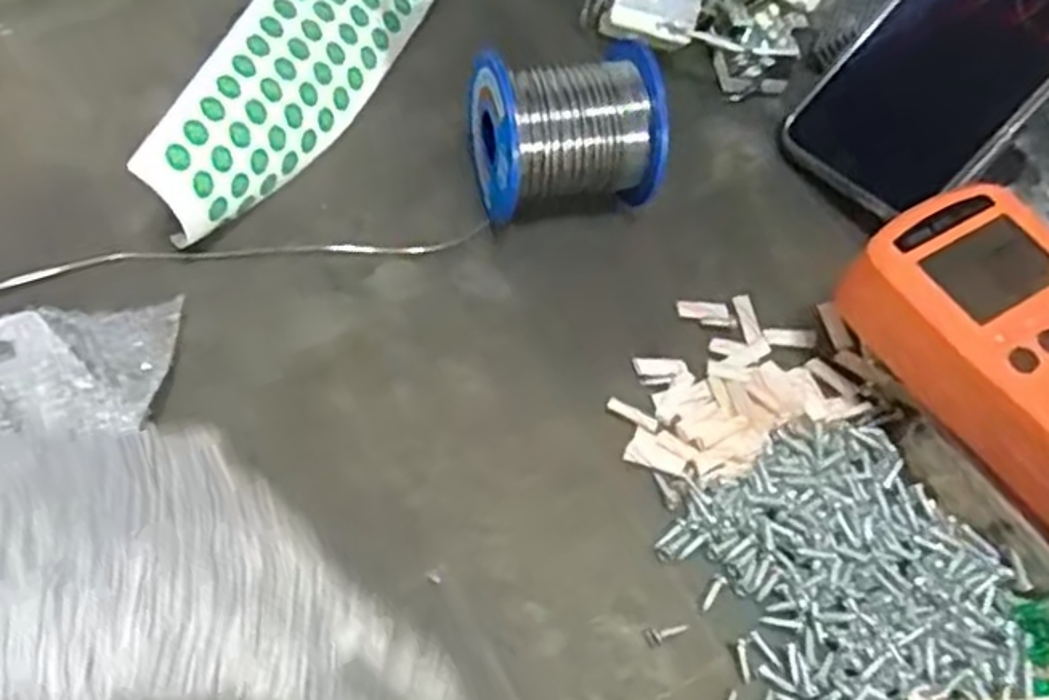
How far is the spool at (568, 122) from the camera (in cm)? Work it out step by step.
Opposite edges: (468, 133), (670, 133)
True span ≈ 7.9 cm
Span in pixels = 670 − 468 = 202 px
Focal length ≈ 920 px
Depth = focal length × true span ÷ span in pixels = 920 × 7.9 ÷ 202 = 36.0 cm
